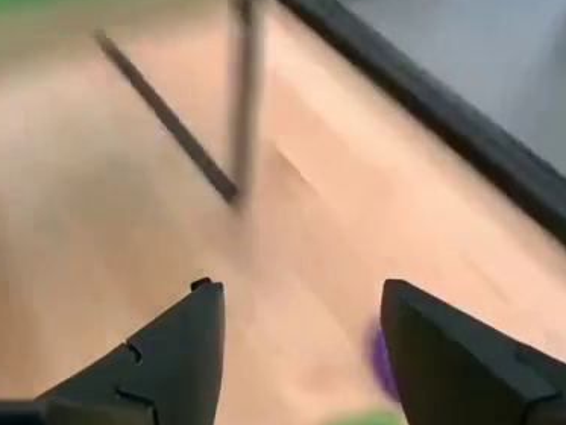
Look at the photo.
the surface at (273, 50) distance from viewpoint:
0.44 metres
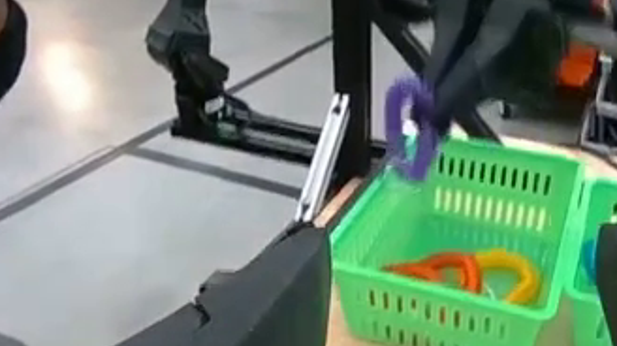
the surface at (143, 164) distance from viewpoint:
2.49 metres
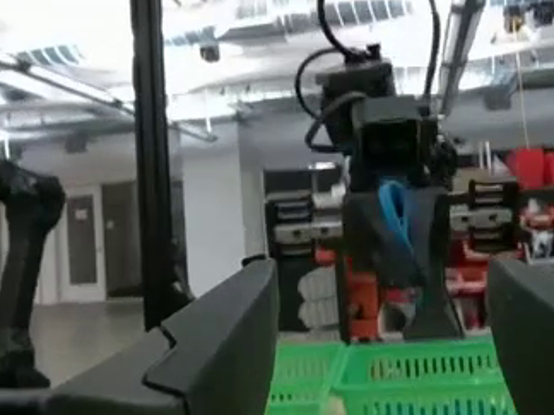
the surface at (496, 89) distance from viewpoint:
4.31 metres
